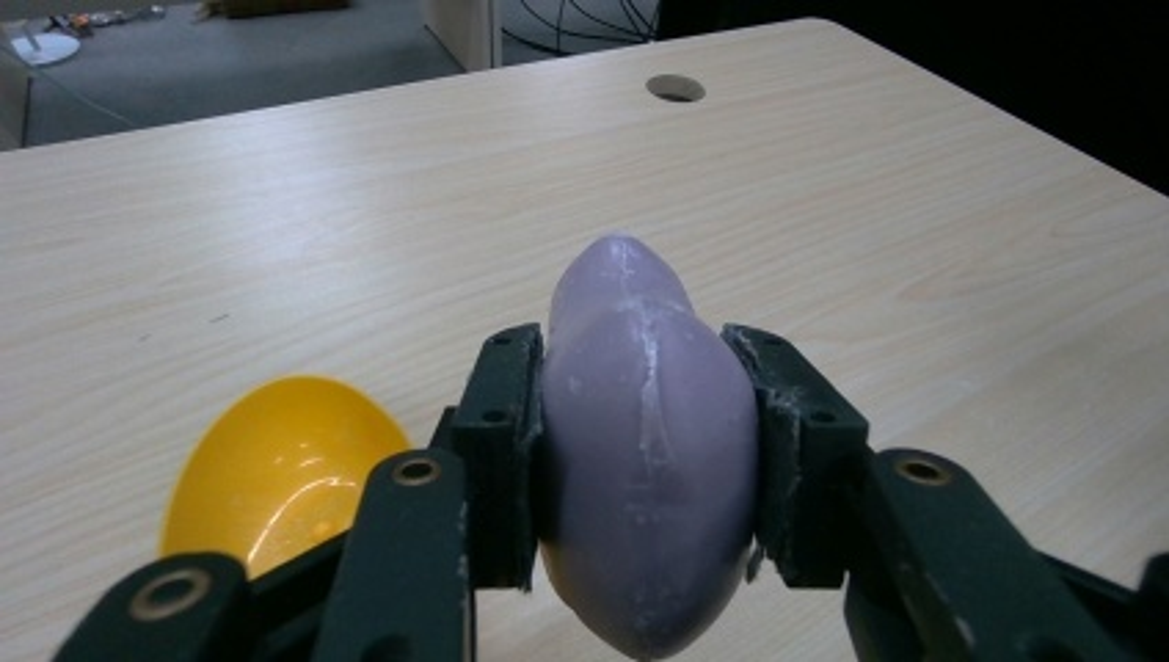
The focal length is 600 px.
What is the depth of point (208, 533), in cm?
18.5
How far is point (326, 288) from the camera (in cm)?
31.2
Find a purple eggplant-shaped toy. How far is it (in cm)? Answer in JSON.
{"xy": [643, 456], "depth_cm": 7.2}
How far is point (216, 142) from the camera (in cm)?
39.2
